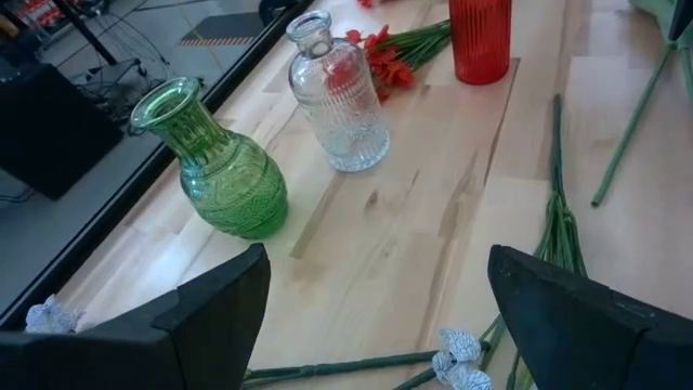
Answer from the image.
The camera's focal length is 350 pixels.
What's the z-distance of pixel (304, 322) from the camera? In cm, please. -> 24.6 cm
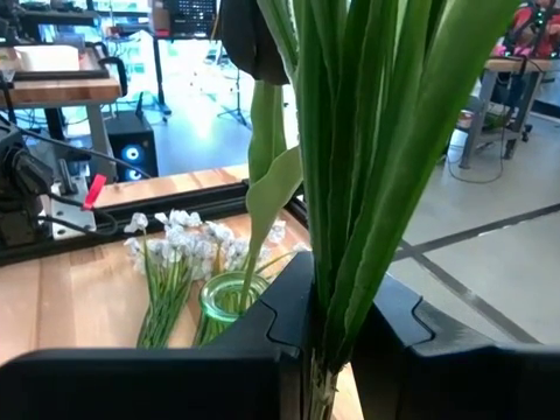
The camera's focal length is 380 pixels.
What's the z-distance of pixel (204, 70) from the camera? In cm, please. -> 413.2 cm
